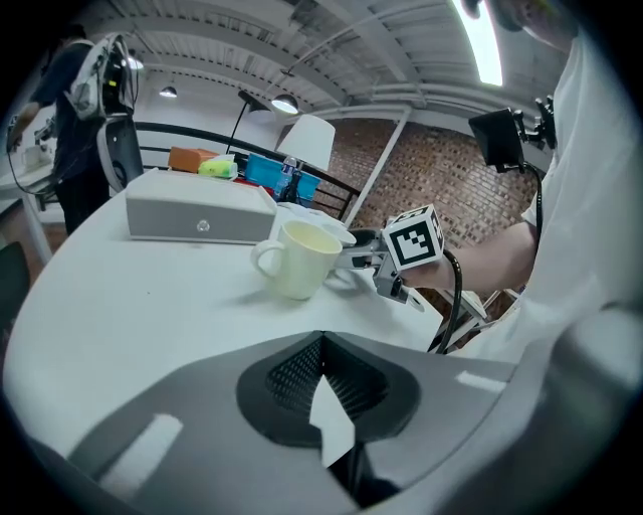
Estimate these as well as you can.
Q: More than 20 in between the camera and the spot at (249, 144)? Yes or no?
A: Yes.
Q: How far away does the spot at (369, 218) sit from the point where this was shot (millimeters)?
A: About 2245 mm from the camera.
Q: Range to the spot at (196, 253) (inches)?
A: I'd estimate 7.5 in.
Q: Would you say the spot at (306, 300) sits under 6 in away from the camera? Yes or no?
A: No.
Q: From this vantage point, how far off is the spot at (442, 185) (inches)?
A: Approximately 57.8 in.
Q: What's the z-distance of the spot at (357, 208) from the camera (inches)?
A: 92.4 in, roughly.
